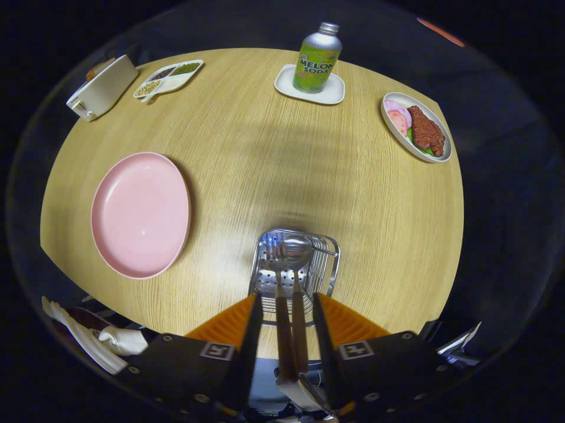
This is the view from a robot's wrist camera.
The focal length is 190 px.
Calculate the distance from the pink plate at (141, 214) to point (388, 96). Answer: 0.528 m.
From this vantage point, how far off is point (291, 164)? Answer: 0.277 m.
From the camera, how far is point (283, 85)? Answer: 0.295 m.
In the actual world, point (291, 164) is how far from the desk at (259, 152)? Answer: 0.053 m.
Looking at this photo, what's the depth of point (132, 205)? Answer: 0.237 m.
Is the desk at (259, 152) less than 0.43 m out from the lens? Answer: Yes.
